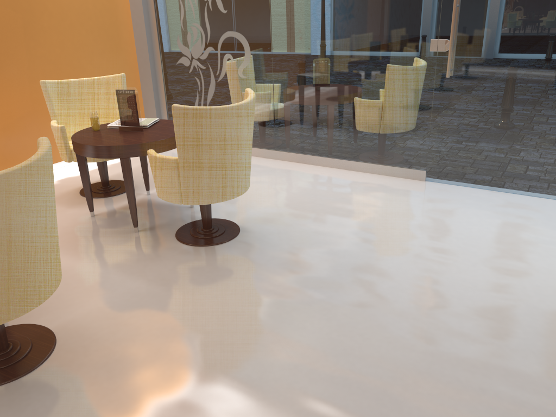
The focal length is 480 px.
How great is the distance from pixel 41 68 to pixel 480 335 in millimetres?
4546

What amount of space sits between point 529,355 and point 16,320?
103 inches

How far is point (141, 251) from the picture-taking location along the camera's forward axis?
10.9 feet

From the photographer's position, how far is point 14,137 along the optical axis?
15.2 ft

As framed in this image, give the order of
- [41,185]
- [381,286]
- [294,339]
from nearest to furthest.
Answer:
[41,185], [294,339], [381,286]

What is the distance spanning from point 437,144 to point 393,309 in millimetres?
2194

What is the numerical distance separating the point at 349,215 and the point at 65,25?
3.50 meters

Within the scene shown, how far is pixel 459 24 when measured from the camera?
12.8 ft

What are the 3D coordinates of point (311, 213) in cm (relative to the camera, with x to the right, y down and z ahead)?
(27, 4, 385)

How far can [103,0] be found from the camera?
520cm

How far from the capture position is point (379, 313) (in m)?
2.58

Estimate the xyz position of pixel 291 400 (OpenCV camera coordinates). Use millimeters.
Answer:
(56, 806, 2016)

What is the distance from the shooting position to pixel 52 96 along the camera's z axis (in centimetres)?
424

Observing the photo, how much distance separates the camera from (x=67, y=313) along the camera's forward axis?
2.66 meters

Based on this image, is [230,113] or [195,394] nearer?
[195,394]

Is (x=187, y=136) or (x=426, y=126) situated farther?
(x=426, y=126)

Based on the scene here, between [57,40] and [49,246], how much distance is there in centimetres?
350

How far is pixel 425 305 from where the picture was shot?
2623 millimetres

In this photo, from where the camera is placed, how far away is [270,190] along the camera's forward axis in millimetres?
4383

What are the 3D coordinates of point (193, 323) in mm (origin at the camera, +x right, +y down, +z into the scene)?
(-446, 606, 2541)

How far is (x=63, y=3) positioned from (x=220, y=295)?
3.73m

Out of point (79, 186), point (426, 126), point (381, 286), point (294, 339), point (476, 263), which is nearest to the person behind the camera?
point (294, 339)

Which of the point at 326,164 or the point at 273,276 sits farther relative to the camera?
the point at 326,164
